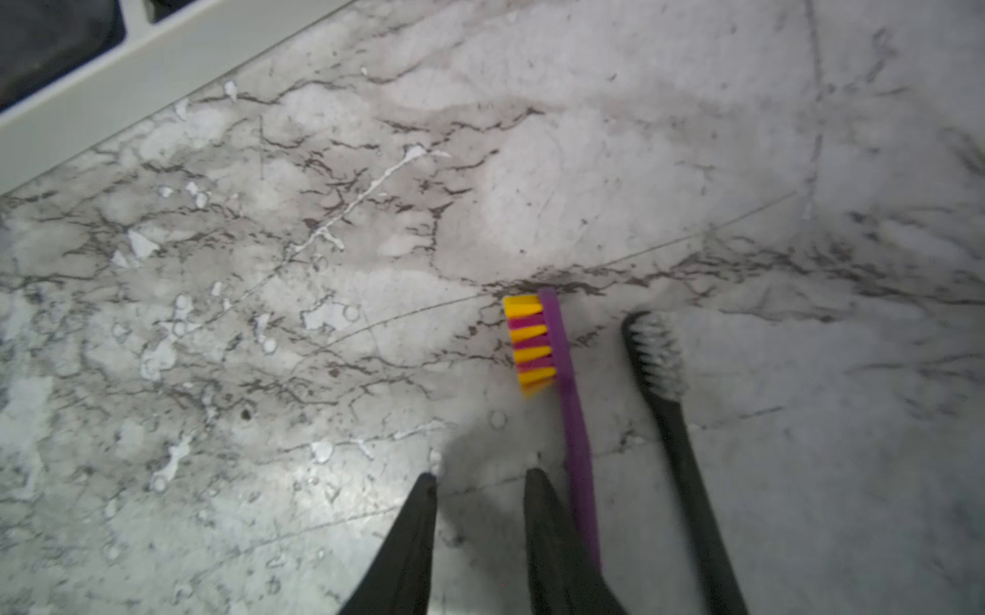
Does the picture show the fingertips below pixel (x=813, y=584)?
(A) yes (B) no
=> B
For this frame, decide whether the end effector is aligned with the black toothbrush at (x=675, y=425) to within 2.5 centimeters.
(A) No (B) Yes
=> A
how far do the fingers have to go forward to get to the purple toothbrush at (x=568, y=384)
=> 1.0 centimeters
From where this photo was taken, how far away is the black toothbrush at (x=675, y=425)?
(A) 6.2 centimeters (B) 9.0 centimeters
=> B
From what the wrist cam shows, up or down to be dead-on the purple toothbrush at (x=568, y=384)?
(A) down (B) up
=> B
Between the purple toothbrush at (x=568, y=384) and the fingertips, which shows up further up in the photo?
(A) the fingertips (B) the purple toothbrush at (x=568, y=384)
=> B
